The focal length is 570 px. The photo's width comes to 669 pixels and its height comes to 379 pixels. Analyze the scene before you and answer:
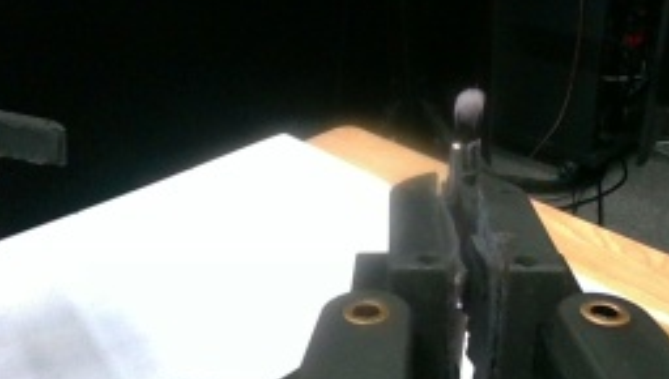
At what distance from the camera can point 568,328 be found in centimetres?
6.7

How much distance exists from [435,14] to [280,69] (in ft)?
1.552

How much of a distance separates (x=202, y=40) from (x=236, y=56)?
3.71 inches

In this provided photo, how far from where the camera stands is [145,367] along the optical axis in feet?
1.303

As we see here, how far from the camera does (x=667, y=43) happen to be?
1385 mm

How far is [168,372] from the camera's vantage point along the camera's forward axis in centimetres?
38.9

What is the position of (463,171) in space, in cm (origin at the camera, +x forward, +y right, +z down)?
(11.5, 2.7, -0.4)

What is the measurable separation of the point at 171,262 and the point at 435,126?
1254mm

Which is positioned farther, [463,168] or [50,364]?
[50,364]

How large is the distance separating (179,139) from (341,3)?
1.872ft

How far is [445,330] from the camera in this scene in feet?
0.264

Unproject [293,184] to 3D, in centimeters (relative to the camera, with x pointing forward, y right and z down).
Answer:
(59.6, -4.0, -0.5)

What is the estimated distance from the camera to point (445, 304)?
0.079 meters

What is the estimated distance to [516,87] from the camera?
5.366 ft

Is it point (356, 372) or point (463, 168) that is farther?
point (463, 168)

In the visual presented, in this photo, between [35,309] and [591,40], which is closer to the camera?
[35,309]

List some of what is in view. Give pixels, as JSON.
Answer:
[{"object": "thin dark brush", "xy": [469, 126]}]

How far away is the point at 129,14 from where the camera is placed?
1130mm
